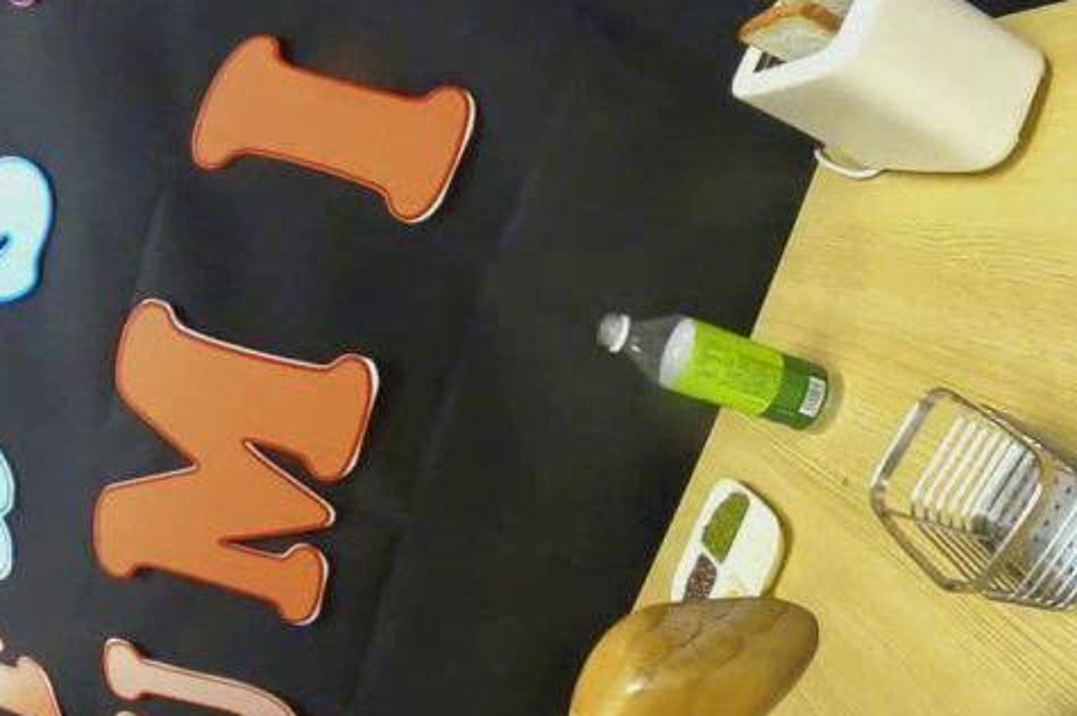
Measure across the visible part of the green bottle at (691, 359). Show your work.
Physical size ≈ 19.0 cm
Opposite edges: (598, 328), (826, 404)
Size in the image = √((826 - 598)² + (404 - 328)²) = 240 px
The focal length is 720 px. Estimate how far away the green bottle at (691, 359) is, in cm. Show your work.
Depth = focal length × physical size / size in the image = 720 × 19.0 / 240 = 57.0 cm
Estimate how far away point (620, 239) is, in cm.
72.6
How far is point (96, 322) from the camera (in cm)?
63.4
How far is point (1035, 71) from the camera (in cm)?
36.5
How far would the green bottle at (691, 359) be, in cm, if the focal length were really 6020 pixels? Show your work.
Depth = focal length × physical size / size in the image = 6020 × 19.0 / 240 = 476.6 cm
